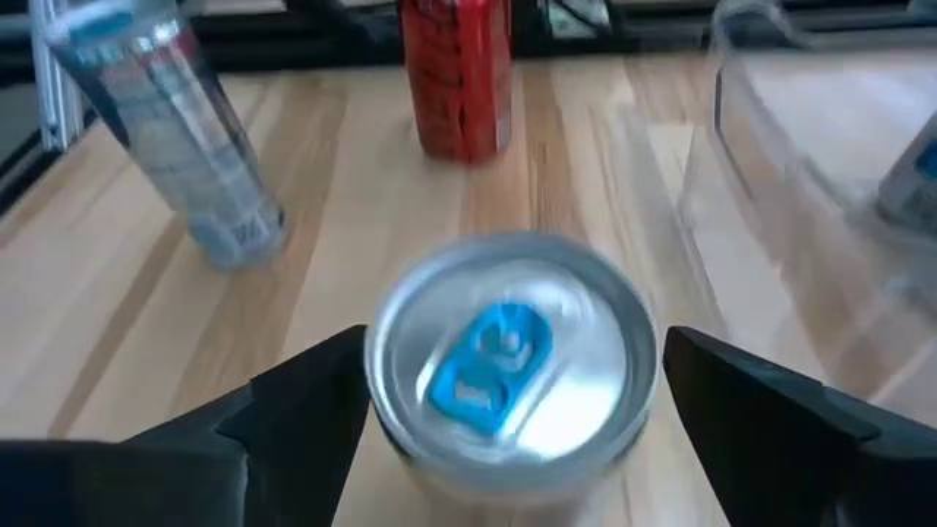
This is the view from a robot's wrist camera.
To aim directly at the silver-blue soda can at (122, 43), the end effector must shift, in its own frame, up.
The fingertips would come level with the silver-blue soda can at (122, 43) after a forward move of 115 mm.
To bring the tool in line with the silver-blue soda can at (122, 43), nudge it left.
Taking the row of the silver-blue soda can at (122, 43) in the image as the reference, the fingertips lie below it.
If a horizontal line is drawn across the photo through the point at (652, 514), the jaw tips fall above it.
